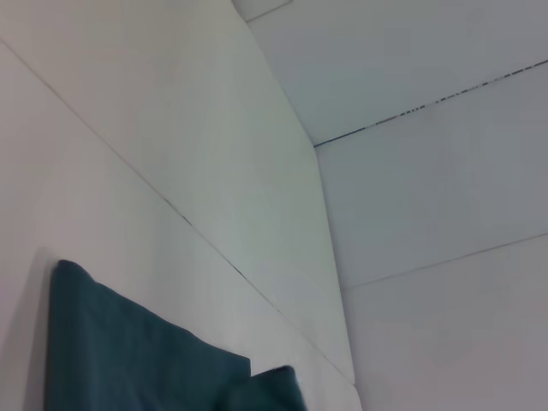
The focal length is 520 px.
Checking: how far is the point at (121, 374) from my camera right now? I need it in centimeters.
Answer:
~32.6 cm
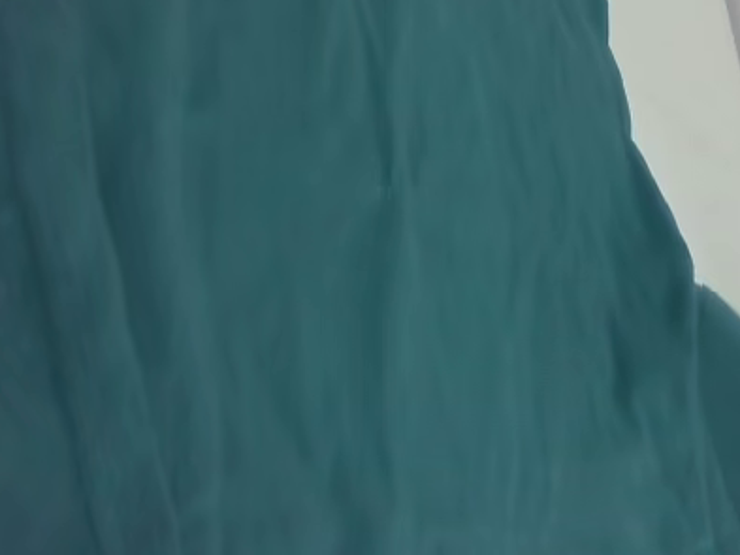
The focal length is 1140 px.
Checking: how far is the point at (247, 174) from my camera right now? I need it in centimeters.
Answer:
~31.9 cm
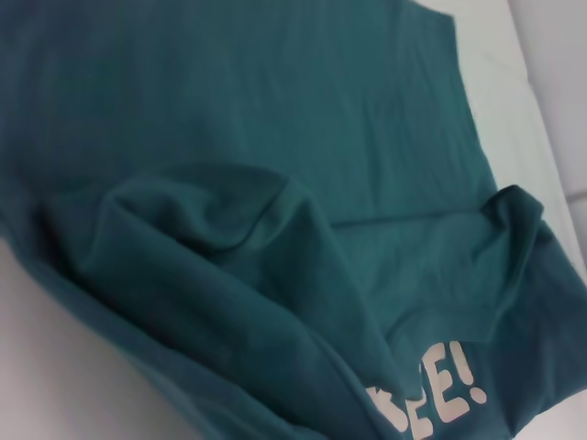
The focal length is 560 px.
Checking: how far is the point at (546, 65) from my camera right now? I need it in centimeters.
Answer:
~84.6 cm
